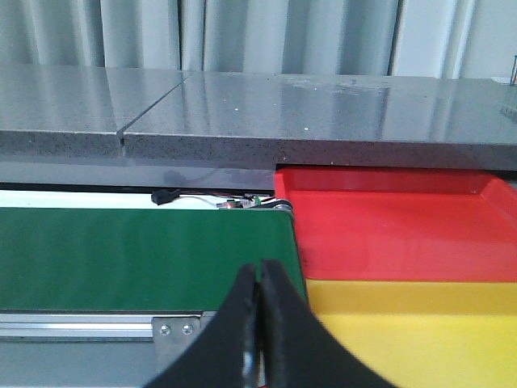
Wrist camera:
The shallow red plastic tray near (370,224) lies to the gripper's right.
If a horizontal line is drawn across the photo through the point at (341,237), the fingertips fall below it.
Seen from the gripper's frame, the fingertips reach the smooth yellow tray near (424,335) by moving 14.4 cm to the right, 17.7 cm down and 18.7 cm forward.
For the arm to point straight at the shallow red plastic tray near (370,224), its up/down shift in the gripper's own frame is 16.1 cm down.
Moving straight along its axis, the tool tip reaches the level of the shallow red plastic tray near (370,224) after 37.4 cm.
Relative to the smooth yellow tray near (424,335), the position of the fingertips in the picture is higher.
